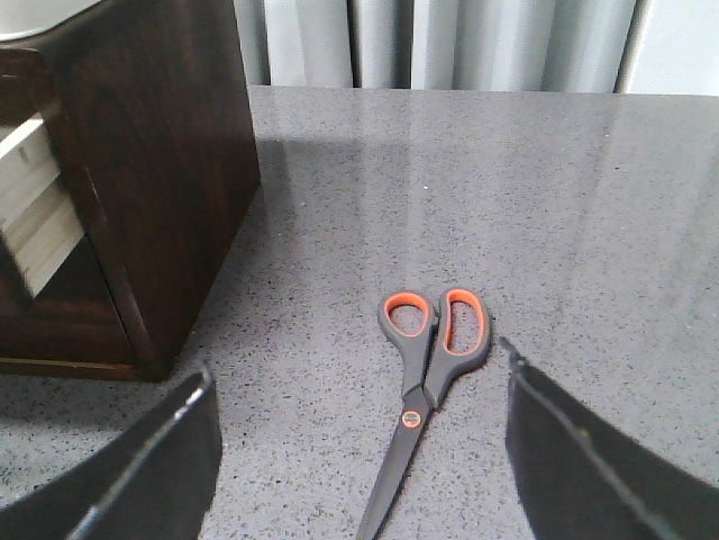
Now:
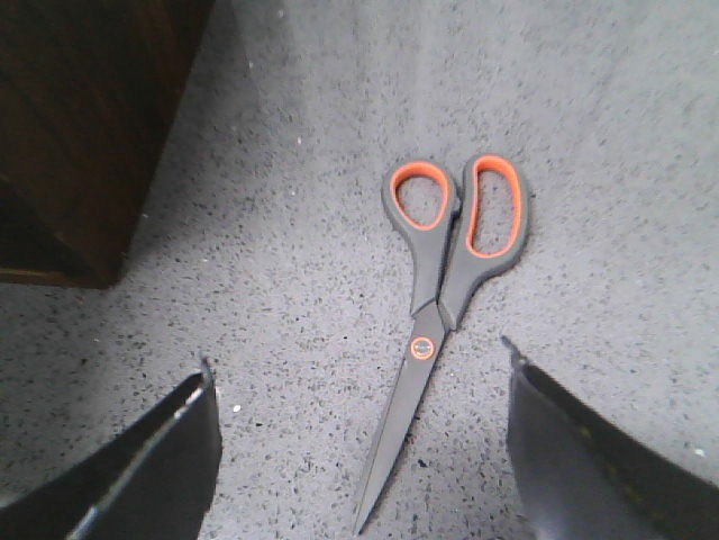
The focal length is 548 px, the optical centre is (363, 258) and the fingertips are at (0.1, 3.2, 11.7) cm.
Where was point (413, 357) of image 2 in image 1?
[404, 425]
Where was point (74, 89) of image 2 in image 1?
[167, 228]
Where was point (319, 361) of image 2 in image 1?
[328, 434]
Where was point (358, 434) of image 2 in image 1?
[361, 488]
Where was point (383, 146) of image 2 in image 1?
[378, 285]
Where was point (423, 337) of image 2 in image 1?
[412, 410]
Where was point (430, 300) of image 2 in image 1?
[417, 386]
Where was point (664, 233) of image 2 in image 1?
[595, 344]
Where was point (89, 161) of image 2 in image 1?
[168, 278]
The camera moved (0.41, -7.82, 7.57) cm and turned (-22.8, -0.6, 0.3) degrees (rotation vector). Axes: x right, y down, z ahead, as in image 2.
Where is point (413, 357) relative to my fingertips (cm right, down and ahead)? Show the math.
Match in image 1: (404, 425)
Lens distortion: small
Without the rotation = (404, 425) rotated by (22.8, 0.6, -0.3) degrees = (408, 202)
Parallax in y = 202 - 357 = -155 px
Pixels from centre = 202 - 258 = -56 px
Depth = (focal length · move down - pixels from centre · move ahead) / parallax = (548 · (-7.82) - (-56) · 7.57) / (-155) = (-4285.36 - (-423.92)) / (-155) = -3861.44 / (-155) = 24.9 cm
Right of the camera = (x - centre x) · depth / focal length = (413 - 363) · 24.9 / 548 = 2.3 cm
Down from the camera = (y - centre y) · depth / focal length = (357 - 258) · 24.9 / 548 = 4.5 cm
Offset = (right, down, depth) - fingertips = (2.3, 4.5, 24.9) - (0.1, 3.2, 11.7) = (2.2, 1.3, 13.2) cm
Is that point where the fingertips would close? no
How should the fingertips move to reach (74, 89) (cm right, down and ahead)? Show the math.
Match in image 1: (167, 228)
Lens distortion: small
Without the rotation = (167, 228) rotated by (22.8, 0.6, -0.3) degrees = (152, -7)
Parallax in y = -7 - 89 = -96 px
Pixels from centre = -7 - 258 = -265 px
Depth = (focal length · move down - pixels from centre · move ahead) / parallax = (548 · (-7.82) - (-265) · 7.57) / (-96) = (-4285.36 - (-2006.05)) / (-96) = -2279.31 / (-96) = 23.7 cm
Right of the camera ≈ -12.3 cm
Down from the camera ≈ -7.2 cm
Offset = (right, down, depth) - fingertips = (-12.3, -7.2, 23.7) - (0.1, 3.2, 11.7) = (-12.4, -10.4, 12.0) cm
Is that point where the fingertips would close? no
